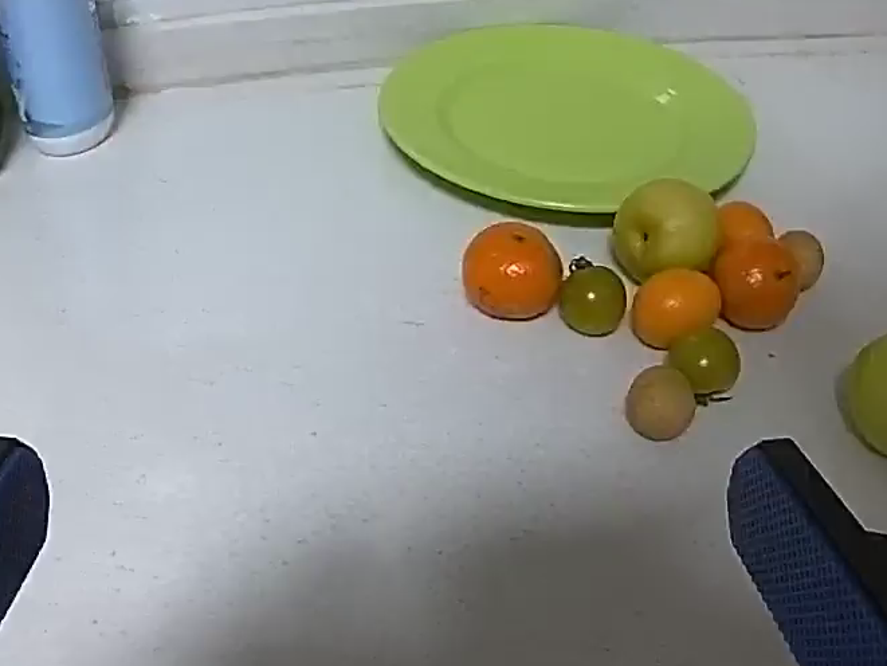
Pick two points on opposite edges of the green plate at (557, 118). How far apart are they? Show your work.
True span: about 21.6 cm
Opposite edges: (379, 101), (755, 137)
Span in pixels = sqrt((755 - 379)^2 + (137 - 101)^2) = 378 px
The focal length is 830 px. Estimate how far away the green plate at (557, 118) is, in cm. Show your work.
Distance from the camera = focal length * true span / span in pixels = 830 * 21.6 / 378 = 47.4 cm
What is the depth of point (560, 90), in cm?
50.4
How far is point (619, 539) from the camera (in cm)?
25.4
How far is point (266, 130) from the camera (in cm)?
48.6
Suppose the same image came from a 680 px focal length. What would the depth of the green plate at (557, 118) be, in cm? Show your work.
Distance from the camera = focal length * true span / span in pixels = 680 * 21.6 / 378 = 38.9 cm
